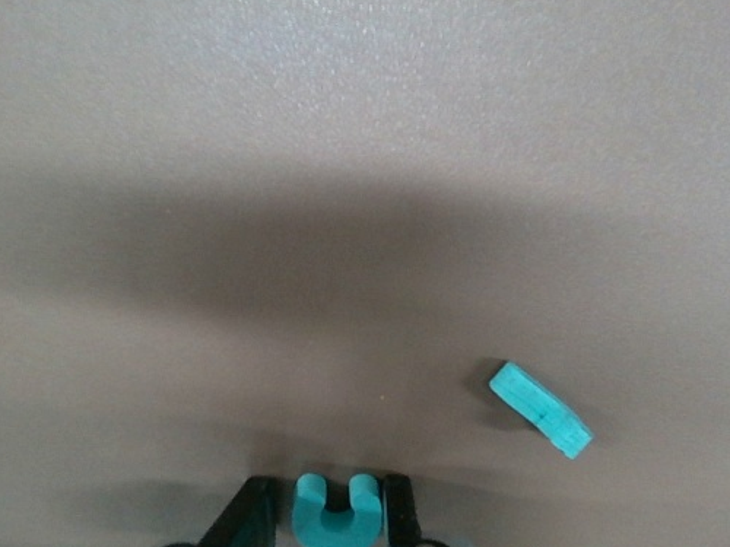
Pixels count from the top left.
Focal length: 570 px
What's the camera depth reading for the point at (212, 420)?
14.5 centimeters
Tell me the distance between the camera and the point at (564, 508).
15.7 centimeters
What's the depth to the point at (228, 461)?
14.8 centimeters
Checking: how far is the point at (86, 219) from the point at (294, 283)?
5.0 centimeters
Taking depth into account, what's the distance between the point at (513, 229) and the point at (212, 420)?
9.0 centimeters
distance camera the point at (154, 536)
15.3 centimeters
